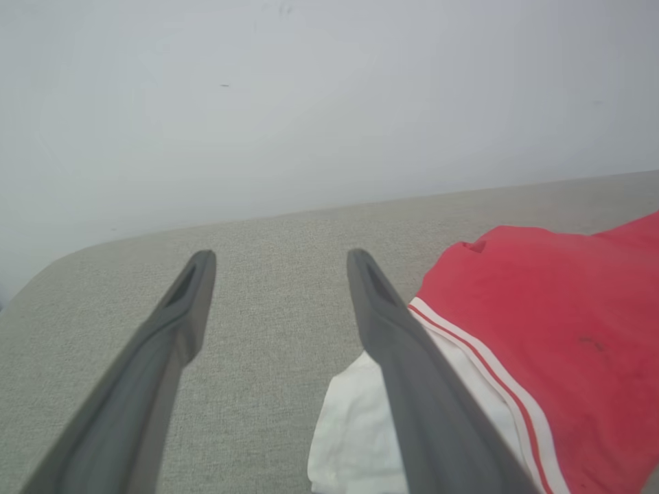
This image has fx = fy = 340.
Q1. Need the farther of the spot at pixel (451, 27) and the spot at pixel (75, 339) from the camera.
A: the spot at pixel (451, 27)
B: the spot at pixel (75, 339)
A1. A

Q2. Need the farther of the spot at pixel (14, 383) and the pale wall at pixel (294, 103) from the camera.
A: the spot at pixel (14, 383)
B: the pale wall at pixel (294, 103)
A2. B

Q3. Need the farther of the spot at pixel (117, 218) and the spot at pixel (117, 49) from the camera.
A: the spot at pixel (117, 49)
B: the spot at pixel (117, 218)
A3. B

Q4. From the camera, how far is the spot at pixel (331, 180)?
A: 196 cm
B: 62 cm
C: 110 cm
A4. B

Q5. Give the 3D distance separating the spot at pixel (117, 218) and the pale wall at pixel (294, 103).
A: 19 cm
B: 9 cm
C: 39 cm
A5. C

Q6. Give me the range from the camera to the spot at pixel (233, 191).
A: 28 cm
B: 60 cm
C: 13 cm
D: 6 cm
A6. B

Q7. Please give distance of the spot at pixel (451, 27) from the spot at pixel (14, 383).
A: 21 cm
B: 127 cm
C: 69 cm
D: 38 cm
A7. C

